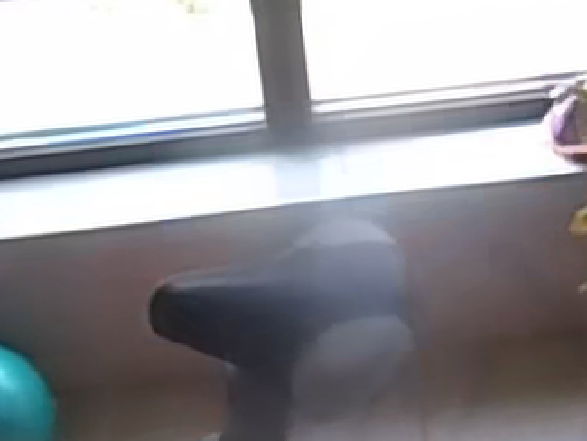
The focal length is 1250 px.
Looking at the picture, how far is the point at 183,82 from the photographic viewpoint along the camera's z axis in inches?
90.51

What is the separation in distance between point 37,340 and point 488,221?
75.8 cm

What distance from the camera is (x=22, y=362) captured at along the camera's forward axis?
6.380 feet

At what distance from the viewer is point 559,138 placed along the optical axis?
1934 mm

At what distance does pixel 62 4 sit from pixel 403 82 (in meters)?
0.654

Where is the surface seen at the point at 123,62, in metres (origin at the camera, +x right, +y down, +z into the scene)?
(-0.304, -0.282, 2.281)

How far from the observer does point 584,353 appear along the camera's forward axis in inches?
80.09

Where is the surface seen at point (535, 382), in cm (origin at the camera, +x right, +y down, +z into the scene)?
(40.4, 26.9, 205.7)

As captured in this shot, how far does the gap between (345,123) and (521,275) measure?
0.378 m

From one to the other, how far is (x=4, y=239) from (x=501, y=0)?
0.834m

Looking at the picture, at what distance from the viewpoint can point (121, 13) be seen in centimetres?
224.9

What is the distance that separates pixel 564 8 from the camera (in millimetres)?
1811

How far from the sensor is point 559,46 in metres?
1.839

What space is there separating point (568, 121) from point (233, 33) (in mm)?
650

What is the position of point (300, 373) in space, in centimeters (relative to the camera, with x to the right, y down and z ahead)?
(0.6, 13.5, 109.5)

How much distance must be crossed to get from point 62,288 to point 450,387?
0.658 metres

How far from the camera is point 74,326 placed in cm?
204.2

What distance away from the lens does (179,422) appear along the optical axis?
2.104m
